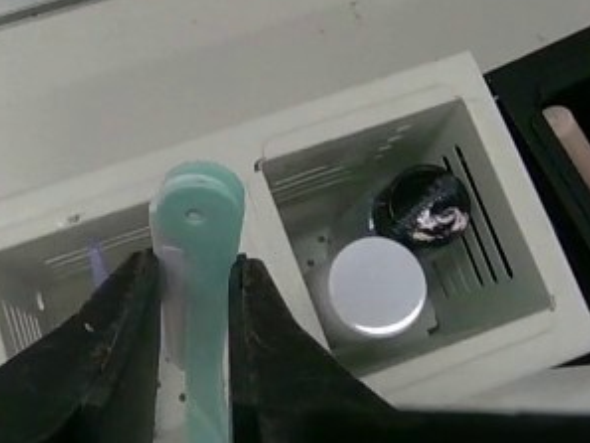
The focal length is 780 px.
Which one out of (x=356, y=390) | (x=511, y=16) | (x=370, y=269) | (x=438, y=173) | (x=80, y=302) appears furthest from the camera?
(x=511, y=16)

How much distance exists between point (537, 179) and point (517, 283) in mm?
36

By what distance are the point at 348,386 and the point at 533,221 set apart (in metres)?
0.19

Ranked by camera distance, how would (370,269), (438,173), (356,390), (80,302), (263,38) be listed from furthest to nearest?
(263,38) > (80,302) > (438,173) > (370,269) > (356,390)

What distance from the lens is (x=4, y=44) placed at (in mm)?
377

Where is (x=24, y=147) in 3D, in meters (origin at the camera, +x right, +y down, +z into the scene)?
(-0.132, -0.036, 0.367)

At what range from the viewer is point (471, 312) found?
316 millimetres

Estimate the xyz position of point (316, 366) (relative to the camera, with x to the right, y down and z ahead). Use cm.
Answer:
(0.2, 1.7, 9.3)

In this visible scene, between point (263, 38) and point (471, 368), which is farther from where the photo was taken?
point (263, 38)

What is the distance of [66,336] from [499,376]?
7.03 inches

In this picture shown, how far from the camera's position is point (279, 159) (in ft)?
0.83

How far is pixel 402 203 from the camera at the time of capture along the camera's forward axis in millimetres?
269

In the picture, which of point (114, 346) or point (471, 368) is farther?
point (471, 368)

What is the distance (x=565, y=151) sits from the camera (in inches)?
10.58

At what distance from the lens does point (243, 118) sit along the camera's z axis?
0.39 meters

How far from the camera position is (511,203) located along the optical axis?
0.26 m

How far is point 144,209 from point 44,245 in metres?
0.03

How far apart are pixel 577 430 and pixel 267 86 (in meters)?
0.37

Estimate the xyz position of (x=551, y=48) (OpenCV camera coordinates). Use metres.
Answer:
(0.089, -0.061, 0.278)

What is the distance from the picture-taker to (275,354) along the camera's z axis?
0.10 metres

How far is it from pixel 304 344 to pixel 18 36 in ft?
1.09

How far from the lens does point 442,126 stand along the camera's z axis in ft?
0.92
